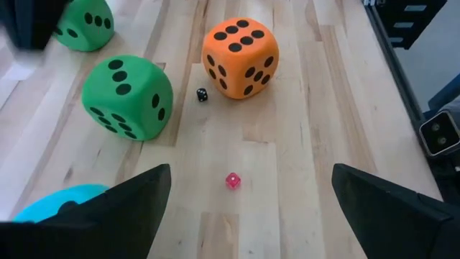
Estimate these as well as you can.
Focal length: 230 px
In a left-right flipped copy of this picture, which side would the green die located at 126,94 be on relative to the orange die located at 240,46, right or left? right
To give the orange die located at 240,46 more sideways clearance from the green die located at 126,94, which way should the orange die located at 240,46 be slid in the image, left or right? right
